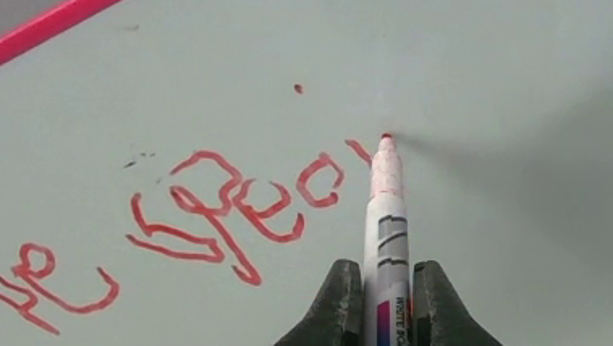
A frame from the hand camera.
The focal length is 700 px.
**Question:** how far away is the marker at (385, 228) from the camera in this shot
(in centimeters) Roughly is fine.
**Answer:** approximately 14 centimeters

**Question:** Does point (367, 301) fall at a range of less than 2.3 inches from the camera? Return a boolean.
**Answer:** false

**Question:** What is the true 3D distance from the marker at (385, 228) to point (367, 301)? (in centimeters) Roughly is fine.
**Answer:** approximately 2 centimeters

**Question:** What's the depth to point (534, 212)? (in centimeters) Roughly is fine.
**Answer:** approximately 21 centimeters

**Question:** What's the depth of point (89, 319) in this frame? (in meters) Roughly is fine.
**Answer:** approximately 0.25 meters

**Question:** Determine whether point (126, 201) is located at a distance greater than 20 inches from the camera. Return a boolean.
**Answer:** false

